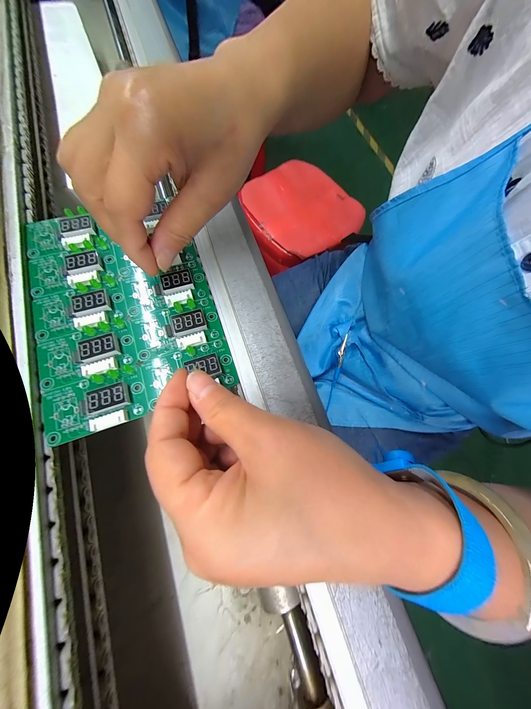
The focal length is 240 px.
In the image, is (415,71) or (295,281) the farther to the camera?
(295,281)

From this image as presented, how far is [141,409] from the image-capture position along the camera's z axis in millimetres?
161

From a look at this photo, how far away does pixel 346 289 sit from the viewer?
0.322 meters

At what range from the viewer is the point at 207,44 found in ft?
1.839

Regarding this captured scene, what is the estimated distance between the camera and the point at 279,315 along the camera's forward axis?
17.9cm

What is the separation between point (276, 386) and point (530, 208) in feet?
0.584

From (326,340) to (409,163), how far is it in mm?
211

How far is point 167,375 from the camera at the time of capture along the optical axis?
16.9cm

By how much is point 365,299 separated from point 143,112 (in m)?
0.262

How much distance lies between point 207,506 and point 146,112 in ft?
0.530

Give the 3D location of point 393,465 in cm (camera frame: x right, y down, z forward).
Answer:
(7.1, 6.2, 13.5)

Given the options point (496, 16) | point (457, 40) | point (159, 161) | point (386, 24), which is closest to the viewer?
point (159, 161)

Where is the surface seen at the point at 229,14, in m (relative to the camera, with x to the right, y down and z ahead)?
(-0.081, -0.755, 0.538)

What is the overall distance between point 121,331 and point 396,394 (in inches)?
11.88

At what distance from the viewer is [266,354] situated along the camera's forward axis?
16.8 centimetres

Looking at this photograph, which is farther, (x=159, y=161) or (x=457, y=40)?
(x=457, y=40)

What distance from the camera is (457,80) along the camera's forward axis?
6.43 inches

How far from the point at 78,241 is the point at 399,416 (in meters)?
0.386

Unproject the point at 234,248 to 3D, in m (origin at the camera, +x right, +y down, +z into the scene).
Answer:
(-0.025, -0.085, 0.194)

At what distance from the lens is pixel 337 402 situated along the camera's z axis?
13.30 inches

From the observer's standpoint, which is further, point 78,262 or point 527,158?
point 78,262

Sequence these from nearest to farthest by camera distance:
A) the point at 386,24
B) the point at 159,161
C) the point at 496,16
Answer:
1. the point at 159,161
2. the point at 496,16
3. the point at 386,24

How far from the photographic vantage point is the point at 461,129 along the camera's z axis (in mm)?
159
